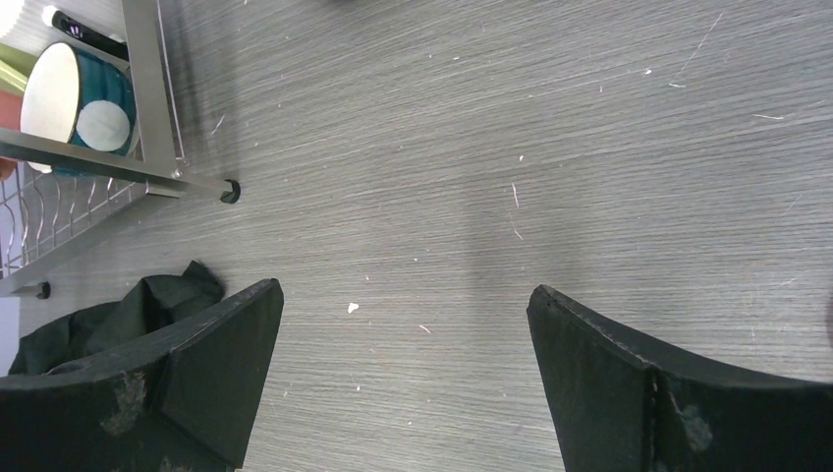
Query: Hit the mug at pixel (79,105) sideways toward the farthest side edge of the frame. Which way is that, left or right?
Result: right
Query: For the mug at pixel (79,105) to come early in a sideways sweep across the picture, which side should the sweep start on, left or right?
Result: left
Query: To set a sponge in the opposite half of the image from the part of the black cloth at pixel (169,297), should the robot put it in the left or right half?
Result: right
